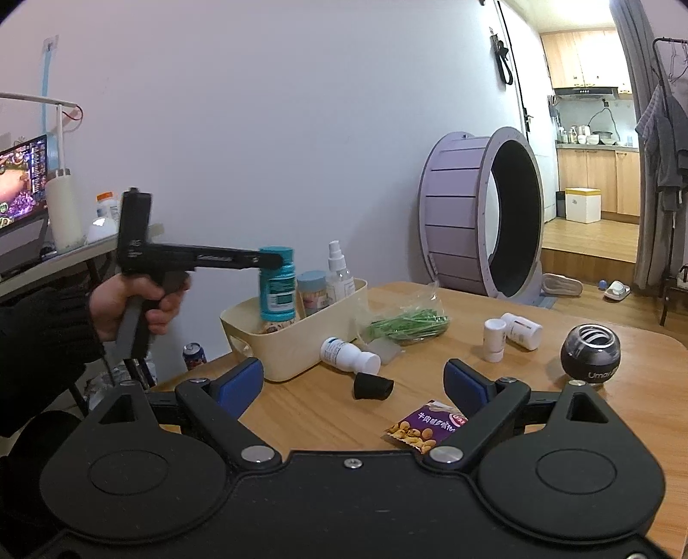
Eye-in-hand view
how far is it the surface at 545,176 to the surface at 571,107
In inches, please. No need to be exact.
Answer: 50 inches
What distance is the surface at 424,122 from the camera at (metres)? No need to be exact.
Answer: 1.36 metres
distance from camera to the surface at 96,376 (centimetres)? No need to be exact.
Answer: 69 centimetres
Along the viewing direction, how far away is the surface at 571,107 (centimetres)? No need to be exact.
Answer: 266 centimetres
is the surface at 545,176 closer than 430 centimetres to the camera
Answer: yes
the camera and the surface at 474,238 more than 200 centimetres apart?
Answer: no
